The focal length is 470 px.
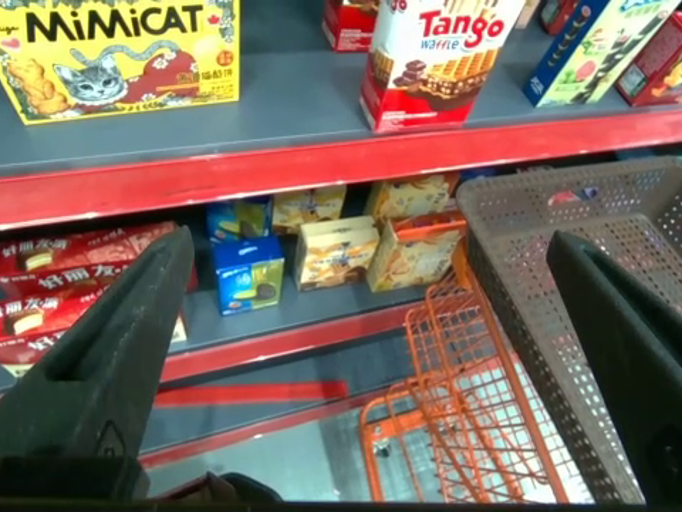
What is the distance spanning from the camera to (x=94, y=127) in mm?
376

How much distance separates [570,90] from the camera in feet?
1.61

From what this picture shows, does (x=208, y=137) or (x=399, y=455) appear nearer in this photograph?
(x=208, y=137)

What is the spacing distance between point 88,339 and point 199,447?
1.13 m

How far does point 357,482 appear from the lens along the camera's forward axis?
3.754ft

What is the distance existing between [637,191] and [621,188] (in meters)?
0.03

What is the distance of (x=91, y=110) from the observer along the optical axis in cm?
37.5

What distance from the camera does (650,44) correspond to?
496 mm

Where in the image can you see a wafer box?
(435,57)

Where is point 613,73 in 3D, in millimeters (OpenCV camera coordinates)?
(286, -192, 486)

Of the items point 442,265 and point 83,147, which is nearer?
point 83,147

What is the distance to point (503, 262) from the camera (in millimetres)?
453

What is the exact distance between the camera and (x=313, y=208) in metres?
0.80

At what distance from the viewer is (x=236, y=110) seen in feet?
1.37

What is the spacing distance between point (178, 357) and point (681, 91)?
753 mm

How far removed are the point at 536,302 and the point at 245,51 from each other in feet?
1.38

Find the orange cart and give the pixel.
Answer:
[458, 384]

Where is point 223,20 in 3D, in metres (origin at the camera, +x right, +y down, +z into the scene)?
(-0.091, -0.182, 0.358)

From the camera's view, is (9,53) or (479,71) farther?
(479,71)
